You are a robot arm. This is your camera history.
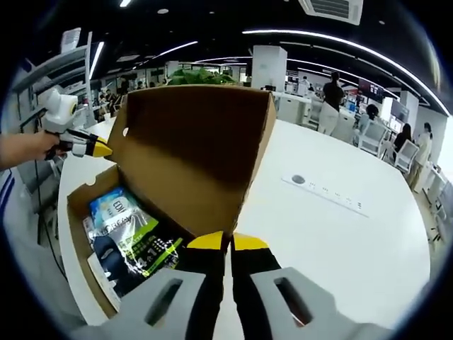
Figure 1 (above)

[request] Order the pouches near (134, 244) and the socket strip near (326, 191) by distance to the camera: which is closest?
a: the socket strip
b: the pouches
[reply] b
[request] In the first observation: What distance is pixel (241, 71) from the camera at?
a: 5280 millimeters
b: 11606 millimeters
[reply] a
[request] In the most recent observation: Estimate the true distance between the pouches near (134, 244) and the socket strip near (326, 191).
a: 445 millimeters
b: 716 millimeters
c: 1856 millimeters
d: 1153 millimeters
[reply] a
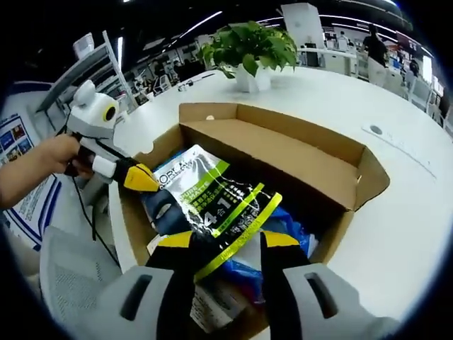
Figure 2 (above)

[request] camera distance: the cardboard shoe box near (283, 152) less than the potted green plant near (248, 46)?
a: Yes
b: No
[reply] a
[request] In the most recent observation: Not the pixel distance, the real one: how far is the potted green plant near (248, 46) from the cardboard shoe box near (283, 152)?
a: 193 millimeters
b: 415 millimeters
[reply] b
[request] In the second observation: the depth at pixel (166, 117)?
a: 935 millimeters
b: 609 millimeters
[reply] b
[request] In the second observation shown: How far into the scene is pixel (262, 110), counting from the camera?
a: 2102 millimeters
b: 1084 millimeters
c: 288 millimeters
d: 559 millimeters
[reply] c
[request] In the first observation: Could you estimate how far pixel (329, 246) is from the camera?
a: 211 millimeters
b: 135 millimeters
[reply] a
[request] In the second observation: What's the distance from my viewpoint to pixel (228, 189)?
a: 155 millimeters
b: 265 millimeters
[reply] a
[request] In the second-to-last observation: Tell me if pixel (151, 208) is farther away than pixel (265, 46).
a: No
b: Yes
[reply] a
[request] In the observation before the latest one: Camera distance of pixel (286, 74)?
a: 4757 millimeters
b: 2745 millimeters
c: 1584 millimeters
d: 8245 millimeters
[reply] a
